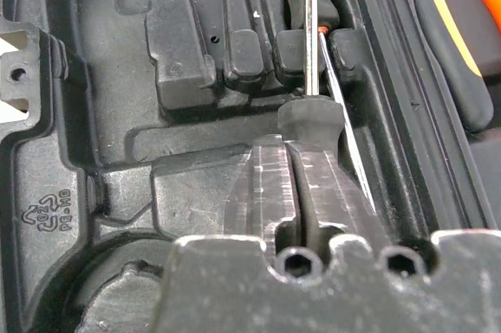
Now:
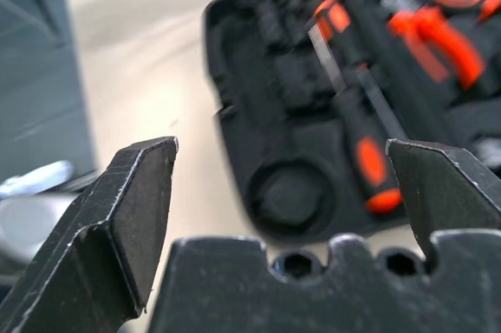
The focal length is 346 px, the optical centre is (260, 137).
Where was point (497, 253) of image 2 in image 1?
on the gripper
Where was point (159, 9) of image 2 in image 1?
out of view
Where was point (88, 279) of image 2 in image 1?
on the gripper
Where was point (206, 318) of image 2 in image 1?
on the gripper
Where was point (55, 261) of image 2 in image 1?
on the gripper
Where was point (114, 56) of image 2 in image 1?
out of view
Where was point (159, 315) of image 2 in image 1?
on the gripper
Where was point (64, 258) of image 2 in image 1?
on the gripper
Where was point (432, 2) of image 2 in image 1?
out of view
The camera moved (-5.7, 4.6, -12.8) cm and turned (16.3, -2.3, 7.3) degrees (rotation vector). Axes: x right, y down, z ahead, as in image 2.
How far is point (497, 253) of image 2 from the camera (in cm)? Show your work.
Match in image 1: it moves with the camera, so can't triangulate
Estimated depth: about 5.0 cm
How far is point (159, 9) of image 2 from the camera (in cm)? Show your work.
Match in image 1: out of view, so can't triangulate
Estimated depth: about 37.0 cm
